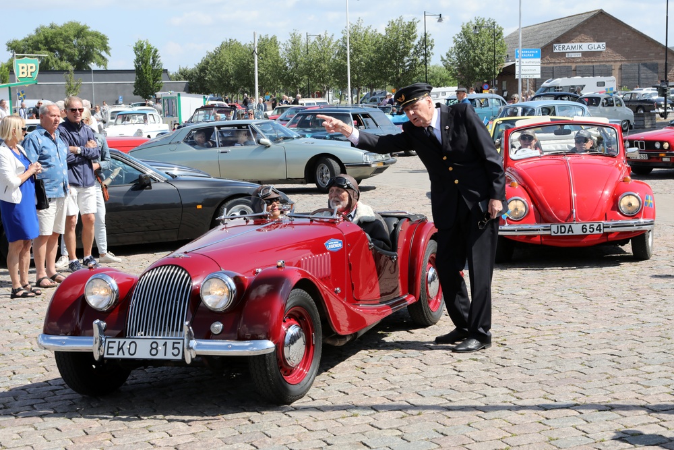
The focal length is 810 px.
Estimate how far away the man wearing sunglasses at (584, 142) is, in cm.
1042.2
